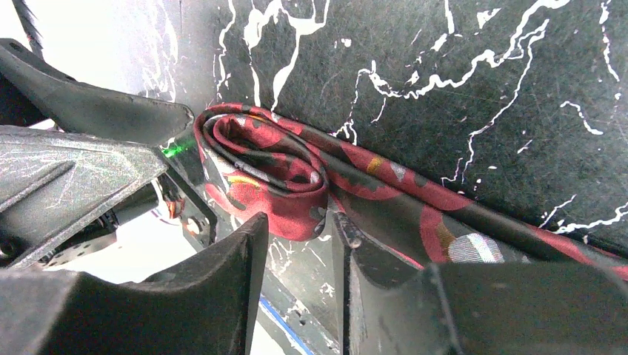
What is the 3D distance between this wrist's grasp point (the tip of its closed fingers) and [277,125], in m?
0.055

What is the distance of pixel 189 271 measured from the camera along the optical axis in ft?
0.255

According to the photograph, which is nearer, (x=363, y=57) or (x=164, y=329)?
(x=164, y=329)

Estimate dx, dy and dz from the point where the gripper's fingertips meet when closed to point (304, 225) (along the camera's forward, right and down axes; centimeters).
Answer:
(0.1, 0.3, 0.3)

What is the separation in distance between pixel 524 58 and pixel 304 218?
0.333ft

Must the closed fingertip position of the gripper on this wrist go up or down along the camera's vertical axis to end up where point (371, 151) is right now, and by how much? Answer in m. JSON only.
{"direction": "up", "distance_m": 0.031}

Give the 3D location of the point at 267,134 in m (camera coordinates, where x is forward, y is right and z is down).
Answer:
(0.170, -0.025, -0.025)

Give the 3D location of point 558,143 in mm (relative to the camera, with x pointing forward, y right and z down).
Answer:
(98, 76, -11)

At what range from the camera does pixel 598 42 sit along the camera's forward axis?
0.271ft

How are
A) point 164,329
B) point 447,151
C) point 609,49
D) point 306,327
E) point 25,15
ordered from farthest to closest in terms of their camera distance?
point 25,15
point 306,327
point 447,151
point 609,49
point 164,329

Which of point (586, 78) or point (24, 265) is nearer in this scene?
point (586, 78)

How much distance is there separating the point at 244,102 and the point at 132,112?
0.078 meters

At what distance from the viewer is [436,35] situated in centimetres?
10.7

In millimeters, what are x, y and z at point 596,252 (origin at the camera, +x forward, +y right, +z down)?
(102, 90, 23)

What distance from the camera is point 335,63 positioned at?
0.139 metres

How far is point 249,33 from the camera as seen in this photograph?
165 mm

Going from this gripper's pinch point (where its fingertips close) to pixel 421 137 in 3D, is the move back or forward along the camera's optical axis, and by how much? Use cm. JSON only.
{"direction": "back", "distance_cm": 2.1}

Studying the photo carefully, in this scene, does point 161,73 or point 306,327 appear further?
point 306,327

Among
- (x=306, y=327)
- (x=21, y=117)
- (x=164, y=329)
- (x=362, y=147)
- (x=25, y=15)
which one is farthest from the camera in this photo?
(x=25, y=15)

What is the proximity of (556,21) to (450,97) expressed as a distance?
0.035 metres

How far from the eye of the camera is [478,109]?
0.109 metres

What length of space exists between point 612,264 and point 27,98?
0.298 metres

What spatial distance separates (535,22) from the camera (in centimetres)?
8.9

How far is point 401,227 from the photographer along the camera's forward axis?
0.139m

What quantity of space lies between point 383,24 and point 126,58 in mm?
257

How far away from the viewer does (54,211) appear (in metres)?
0.134

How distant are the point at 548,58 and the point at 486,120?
2.5 cm
